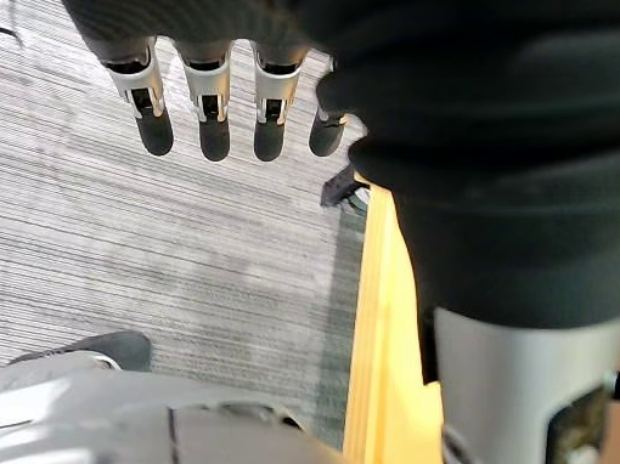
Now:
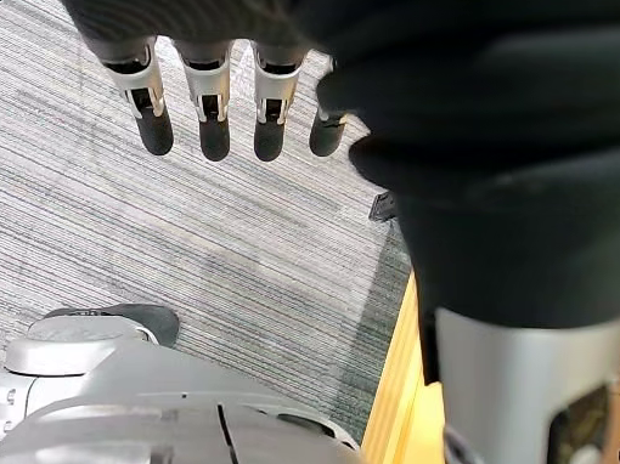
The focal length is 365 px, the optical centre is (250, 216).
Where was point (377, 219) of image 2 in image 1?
[328, 205]
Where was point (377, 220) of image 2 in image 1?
[328, 206]
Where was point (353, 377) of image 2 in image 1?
[331, 360]
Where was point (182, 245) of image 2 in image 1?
[141, 266]
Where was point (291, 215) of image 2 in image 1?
[244, 216]
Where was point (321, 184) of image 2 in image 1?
[269, 180]
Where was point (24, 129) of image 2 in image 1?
out of view
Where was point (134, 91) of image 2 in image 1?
on the gripper
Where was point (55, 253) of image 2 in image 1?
[5, 299]
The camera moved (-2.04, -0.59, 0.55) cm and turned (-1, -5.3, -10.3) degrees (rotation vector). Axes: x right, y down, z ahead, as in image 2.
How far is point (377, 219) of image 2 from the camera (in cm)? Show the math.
Match in image 1: (328, 205)
Lens distortion: small
With the camera's turn undone = (328, 205) rotated by (1, 5.3, 10.3) degrees = (365, 216)
Disparity in x = 365 - 377 = -12 px
Pixels from centre = 365 - 250 = 115 px
Depth = (focal length · move right - pixels from centre · move ahead) / disparity = (365 · (-2.04) - 115 · 0.55) / (-12) = (-744.6 - 63.25) / (-12) = -807.85 / (-12) = 67.3 cm
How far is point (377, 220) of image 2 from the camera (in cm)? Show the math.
Match in image 1: (328, 206)
Lens distortion: small
With the camera's turn undone = (328, 206) rotated by (1, 5.3, 10.3) degrees = (365, 217)
Disparity in x = 365 - 377 = -12 px
Pixels from centre = 365 - 250 = 115 px
Depth = (focal length · move right - pixels from centre · move ahead) / disparity = (365 · (-2.04) - 115 · 0.55) / (-12) = (-744.6 - 63.25) / (-12) = -807.85 / (-12) = 67.3 cm
